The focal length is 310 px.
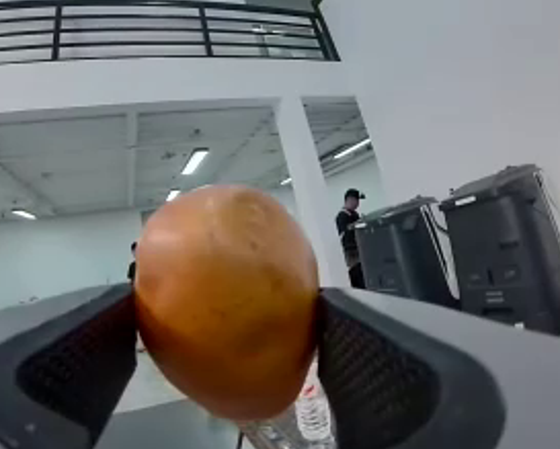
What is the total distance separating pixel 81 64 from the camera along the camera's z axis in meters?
1.868

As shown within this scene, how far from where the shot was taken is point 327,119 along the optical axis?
4.288m

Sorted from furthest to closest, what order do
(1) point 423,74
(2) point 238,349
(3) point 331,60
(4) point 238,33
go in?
(3) point 331,60
(4) point 238,33
(1) point 423,74
(2) point 238,349

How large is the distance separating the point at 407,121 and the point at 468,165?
680 mm

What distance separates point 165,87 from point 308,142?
4.451 feet

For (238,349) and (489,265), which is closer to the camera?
(238,349)

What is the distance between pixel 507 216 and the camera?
1478 millimetres

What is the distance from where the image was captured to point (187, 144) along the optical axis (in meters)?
3.738

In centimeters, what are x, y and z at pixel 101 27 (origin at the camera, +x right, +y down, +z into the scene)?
(-158.4, -168.7, 207.0)

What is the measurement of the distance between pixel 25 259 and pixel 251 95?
220.08 inches

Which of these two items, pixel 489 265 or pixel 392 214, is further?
pixel 392 214

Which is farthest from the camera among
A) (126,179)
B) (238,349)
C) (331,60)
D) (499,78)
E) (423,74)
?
(126,179)

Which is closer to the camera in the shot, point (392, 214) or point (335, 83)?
point (392, 214)

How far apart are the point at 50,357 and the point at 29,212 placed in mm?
6462

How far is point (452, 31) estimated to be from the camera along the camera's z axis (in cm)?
197.0

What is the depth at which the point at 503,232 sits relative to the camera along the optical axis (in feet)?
4.971

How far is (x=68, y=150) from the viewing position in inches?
114.33

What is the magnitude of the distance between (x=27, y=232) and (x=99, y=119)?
4.307 metres

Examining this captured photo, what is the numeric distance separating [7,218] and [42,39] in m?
4.662

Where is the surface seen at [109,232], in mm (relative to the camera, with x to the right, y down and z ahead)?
(-3388, 303, 5787)

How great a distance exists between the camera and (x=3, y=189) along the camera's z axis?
3600 mm

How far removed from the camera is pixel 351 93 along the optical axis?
3.064 metres

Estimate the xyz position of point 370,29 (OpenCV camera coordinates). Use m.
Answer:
(0.961, -1.847, 2.626)
